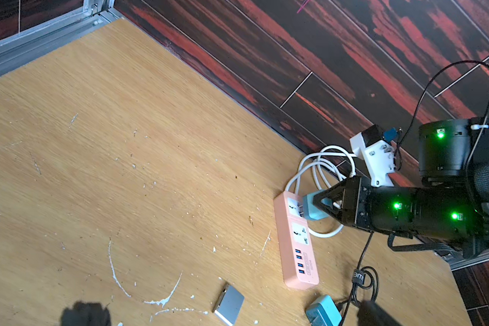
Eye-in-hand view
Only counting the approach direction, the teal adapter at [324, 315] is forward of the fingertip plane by 18.6 cm.
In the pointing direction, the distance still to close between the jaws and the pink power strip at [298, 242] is 26.9 cm.
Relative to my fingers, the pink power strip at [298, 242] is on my right.
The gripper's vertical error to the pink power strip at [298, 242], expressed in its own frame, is 20.8 cm down.
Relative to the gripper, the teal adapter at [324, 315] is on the right.
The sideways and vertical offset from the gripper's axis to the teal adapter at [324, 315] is 14.4 cm right and 26.6 cm down.
